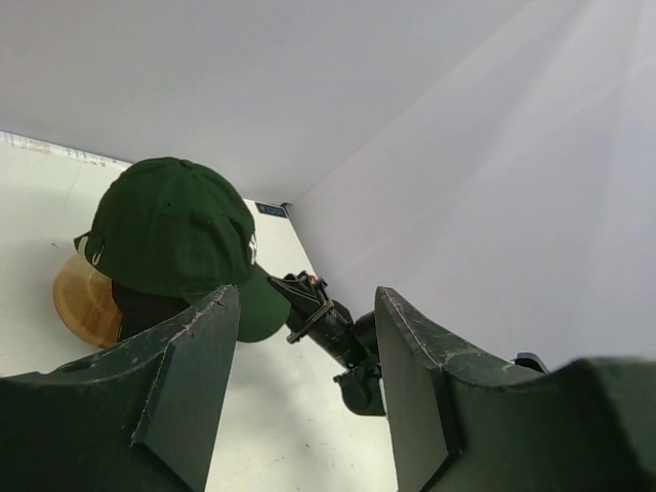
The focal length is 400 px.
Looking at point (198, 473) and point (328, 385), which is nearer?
point (198, 473)

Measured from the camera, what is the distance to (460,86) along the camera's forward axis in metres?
0.881

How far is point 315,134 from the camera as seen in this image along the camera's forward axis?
903mm

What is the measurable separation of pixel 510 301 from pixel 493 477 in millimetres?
832

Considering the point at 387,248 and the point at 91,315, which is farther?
the point at 387,248

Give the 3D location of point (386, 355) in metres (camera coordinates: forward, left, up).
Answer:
(0.125, -0.021, -0.033)

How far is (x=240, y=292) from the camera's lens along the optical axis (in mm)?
463

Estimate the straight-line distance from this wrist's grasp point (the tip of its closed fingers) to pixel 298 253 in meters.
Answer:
0.858

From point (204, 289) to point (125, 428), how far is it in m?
0.380

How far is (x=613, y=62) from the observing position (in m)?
0.721

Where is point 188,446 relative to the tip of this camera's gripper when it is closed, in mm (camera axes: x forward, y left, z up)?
(-54, 26, -30)

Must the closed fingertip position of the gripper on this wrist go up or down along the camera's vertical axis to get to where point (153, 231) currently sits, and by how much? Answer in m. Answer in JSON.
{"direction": "up", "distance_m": 0.035}

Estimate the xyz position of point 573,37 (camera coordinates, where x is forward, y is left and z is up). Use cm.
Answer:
(76.0, -48.3, 40.6)

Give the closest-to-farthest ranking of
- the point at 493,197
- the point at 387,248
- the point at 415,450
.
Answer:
1. the point at 415,450
2. the point at 493,197
3. the point at 387,248

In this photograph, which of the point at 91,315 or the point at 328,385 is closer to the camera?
the point at 91,315

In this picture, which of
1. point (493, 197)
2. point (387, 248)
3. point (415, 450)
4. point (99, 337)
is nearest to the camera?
point (415, 450)

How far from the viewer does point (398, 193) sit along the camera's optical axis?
957mm

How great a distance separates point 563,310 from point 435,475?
0.803 metres

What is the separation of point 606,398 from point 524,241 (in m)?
0.849

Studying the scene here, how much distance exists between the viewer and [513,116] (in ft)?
2.669

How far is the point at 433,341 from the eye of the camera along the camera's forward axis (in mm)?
91

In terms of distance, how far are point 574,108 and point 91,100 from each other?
84.0 centimetres

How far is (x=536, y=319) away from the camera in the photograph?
0.775 meters

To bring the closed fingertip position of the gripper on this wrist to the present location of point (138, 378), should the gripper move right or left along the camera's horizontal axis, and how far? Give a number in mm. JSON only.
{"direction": "left", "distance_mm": 27}

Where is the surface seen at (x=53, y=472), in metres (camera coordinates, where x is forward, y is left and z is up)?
(0.054, 0.036, -0.030)

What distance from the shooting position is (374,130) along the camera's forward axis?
0.985 m

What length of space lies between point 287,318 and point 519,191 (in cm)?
56.6
